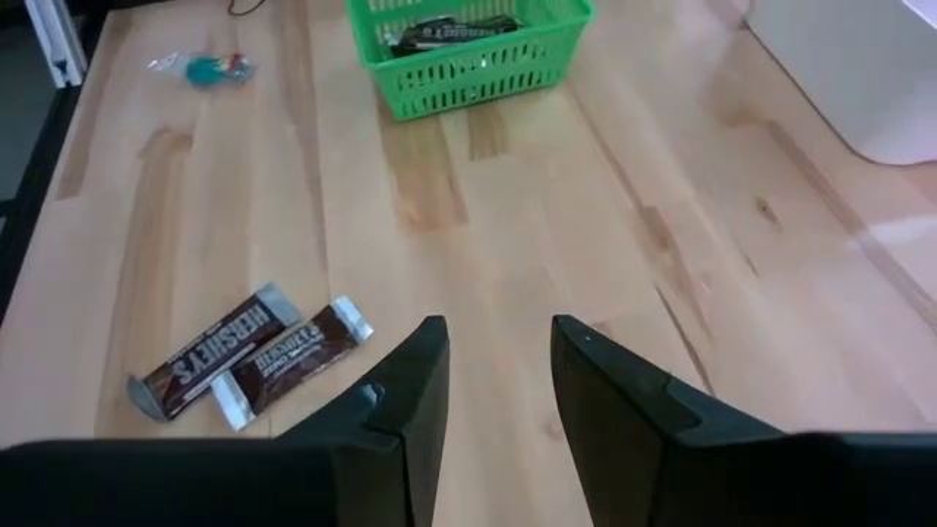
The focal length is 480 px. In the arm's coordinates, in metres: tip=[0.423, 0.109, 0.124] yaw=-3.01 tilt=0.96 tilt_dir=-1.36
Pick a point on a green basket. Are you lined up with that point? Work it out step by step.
Green basket: at (434, 81)
Where the gripper would land, going straight down: (519, 460)
Error right in the image ~ -0.041 m
Error up in the image ~ 0.224 m
Image right, in the arm's axes = (cos(yaw), sin(yaw)) = (cos(-3.01), sin(-3.01)) = (-0.991, -0.131)
Image up, in the arm's axes = (-sin(yaw), cos(yaw)) = (0.131, -0.991)
Move = error right * image right + error up * image up = -0.041 * (-0.991, -0.131) + 0.224 * (0.131, -0.991) = (0.070, -0.217) m
Target = tip + move = (0.423, 0.109) + (0.070, -0.217) = (0.493, -0.108) m
Length of the move = sqrt(0.070**2 + (-0.217)**2) = 0.228 m
Lined up (within 0.02 m)? 0.228 >= 0.02, so no
